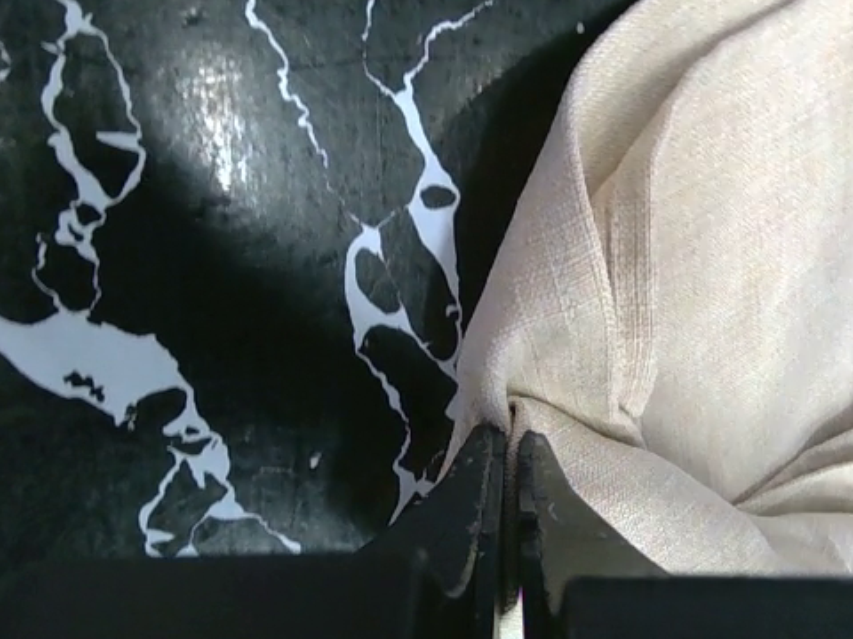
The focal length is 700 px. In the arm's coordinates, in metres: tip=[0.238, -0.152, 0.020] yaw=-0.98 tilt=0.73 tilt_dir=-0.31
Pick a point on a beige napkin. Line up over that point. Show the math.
Beige napkin: pixel (733, 311)
Going straight down, the gripper lands at: (484, 417)
Error right in the picture ~ 0.082 m
Error up in the picture ~ 0.009 m
Picture right, in the arm's axes = (cos(yaw), sin(yaw)) = (cos(-0.98), sin(-0.98)) = (0.557, -0.830)
Picture up, in the arm's axes = (-sin(yaw), cos(yaw)) = (0.830, 0.557)
Move = error right * picture right + error up * picture up = 0.082 * (0.557, -0.830) + 0.009 * (0.830, 0.557) = (0.053, -0.063) m
Goal = tip + move = (0.238, -0.152) + (0.053, -0.063) = (0.291, -0.215) m
Length of the move = sqrt(0.053**2 + (-0.063)**2) = 0.082 m
Lined up before the move (within 0.02 m)? 0.082 >= 0.02, so no
